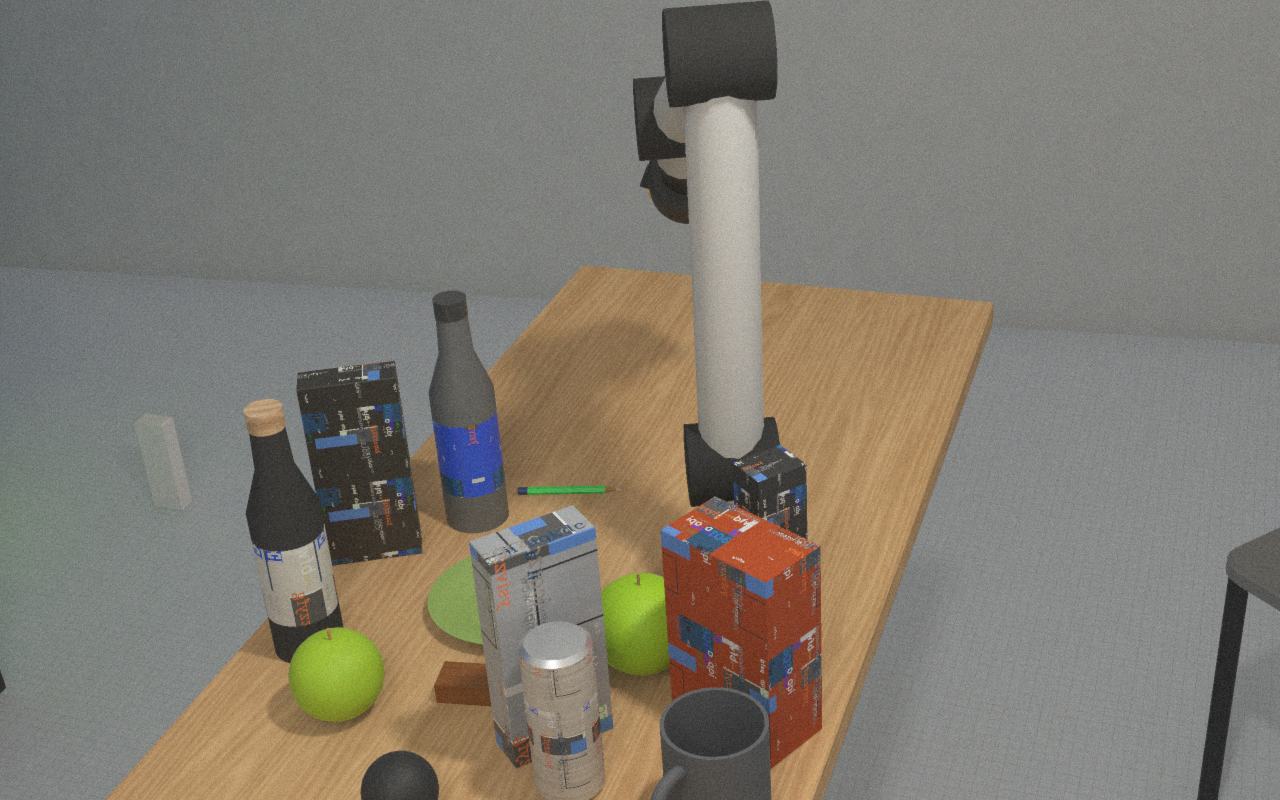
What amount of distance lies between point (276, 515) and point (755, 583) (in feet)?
1.324

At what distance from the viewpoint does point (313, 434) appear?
1.412 m

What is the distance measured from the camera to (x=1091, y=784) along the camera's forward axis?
7.980ft

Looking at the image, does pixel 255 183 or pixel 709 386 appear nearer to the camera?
pixel 709 386

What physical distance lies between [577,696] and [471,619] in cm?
27.0

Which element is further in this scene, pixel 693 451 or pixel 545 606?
pixel 693 451

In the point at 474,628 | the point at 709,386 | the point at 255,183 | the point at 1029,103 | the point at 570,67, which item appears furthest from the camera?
the point at 255,183

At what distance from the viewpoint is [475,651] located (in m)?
1.354

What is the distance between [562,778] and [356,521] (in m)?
0.390

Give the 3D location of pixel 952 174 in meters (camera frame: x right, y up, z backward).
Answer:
(0.703, 0.507, -3.618)

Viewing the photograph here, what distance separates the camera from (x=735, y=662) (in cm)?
118.6

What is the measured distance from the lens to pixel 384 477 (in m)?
1.443

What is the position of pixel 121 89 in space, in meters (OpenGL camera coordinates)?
(-1.317, 0.788, -4.083)

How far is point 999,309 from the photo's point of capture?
3.747 meters

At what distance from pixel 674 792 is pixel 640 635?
0.167 meters

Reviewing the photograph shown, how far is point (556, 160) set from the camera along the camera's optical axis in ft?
12.663

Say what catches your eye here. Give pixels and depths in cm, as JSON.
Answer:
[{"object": "box", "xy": [360, 461], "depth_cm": 143.2}]

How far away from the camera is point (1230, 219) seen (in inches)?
137.90
